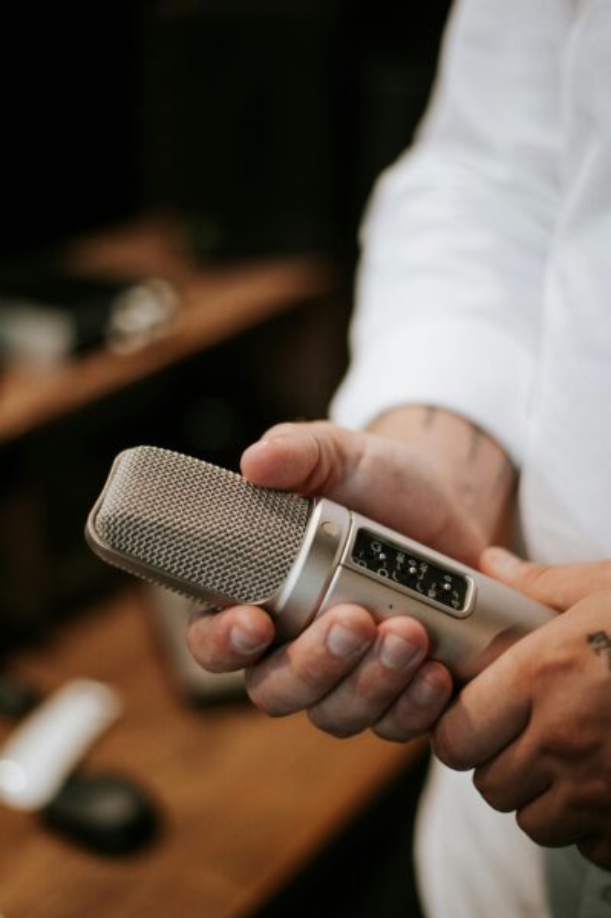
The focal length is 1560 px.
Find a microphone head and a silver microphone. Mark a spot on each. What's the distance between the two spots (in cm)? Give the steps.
Microphone head: at (196, 527), depth ≈ 59.8 cm
Silver microphone: at (293, 557), depth ≈ 61.0 cm
Gap in the image plane ≈ 3.9 cm
Depth gap = 61.0 − 59.8 = 1.2 cm
Total distance = √(gap in the image plane² + depth gap²) = √(3.9² + 1.2²) = 4.1 cm
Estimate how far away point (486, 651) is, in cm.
63.5
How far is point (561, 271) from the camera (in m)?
0.683
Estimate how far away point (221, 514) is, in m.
0.605
